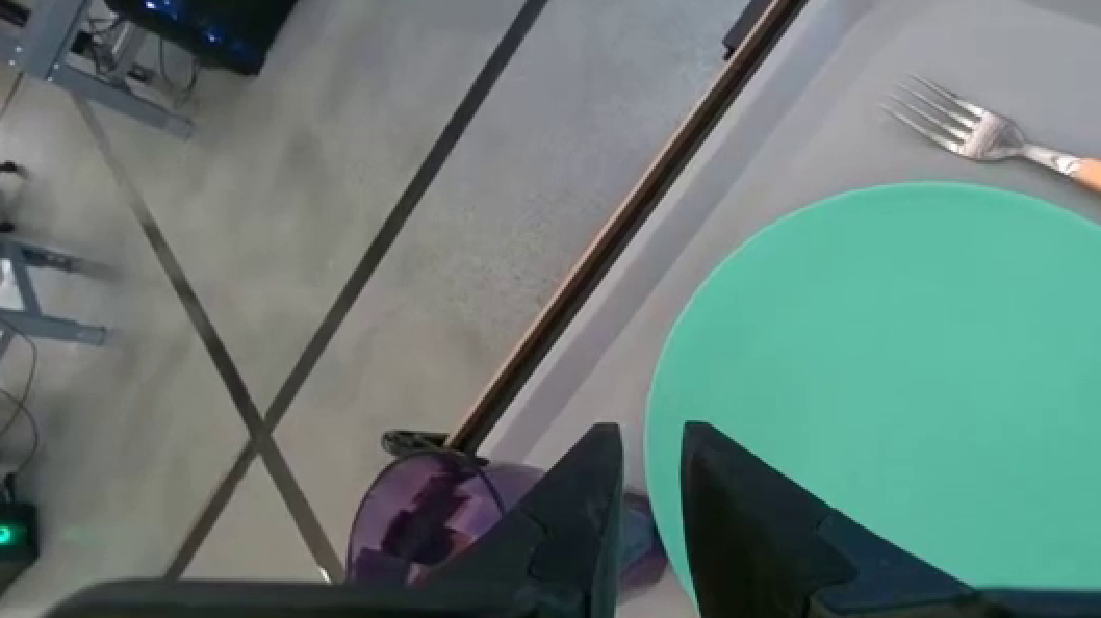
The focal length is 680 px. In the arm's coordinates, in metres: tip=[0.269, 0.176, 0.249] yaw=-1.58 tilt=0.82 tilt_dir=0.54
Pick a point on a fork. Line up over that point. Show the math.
Fork: pixel (966, 127)
Spot straight below the gripper: (869, 529)
Error right in the picture ~ 0.073 m
Error up in the picture ~ 0.192 m
Picture right, in the arm's axes = (cos(yaw), sin(yaw)) = (cos(-1.58), sin(-1.58)) = (-0.009, -1.000)
Picture up, in the arm's axes = (-sin(yaw), cos(yaw)) = (1.000, -0.009)
Move = error right * picture right + error up * picture up = 0.073 * (-0.009, -1.000) + 0.192 * (1.000, -0.009) = (0.191, -0.075) m
Goal = tip + move = (0.269, 0.176) + (0.191, -0.075) = (0.460, 0.101) m
Length of the move = sqrt(0.191**2 + (-0.075)**2) = 0.205 m
Lined up to begin with (within 0.02 m)? 0.205 >= 0.02, so no
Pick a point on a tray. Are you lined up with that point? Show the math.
Tray: pixel (1091, 44)
Spot straight below the gripper: (869, 529)
Error right in the picture ~ 0.129 m
Error up in the picture ~ 0.214 m
Picture right, in the arm's axes = (cos(yaw), sin(yaw)) = (cos(-1.58), sin(-1.58)) = (-0.009, -1.000)
Picture up, in the arm's axes = (-sin(yaw), cos(yaw)) = (1.000, -0.009)
Move = error right * picture right + error up * picture up = 0.129 * (-0.009, -1.000) + 0.214 * (1.000, -0.009) = (0.213, -0.131) m
Goal = tip + move = (0.269, 0.176) + (0.213, -0.131) = (0.482, 0.045) m
Length of the move = sqrt(0.213**2 + (-0.131)**2) = 0.250 m
Lined up (within 0.02 m)? 0.250 >= 0.02, so no
